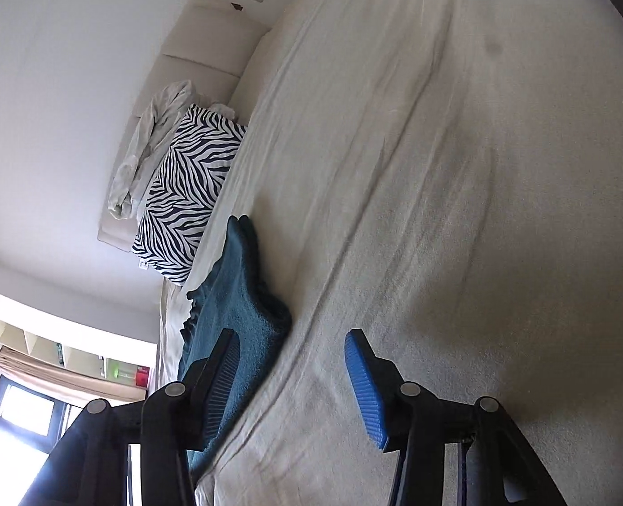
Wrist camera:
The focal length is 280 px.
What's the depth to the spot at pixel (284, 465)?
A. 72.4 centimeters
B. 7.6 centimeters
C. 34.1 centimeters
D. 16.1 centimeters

D

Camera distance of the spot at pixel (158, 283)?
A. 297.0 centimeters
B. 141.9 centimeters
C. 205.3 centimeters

C

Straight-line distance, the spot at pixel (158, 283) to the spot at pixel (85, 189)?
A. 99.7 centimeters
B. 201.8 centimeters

A

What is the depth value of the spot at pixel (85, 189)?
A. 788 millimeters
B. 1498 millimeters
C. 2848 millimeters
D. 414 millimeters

B

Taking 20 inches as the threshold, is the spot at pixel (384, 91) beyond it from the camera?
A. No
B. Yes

A

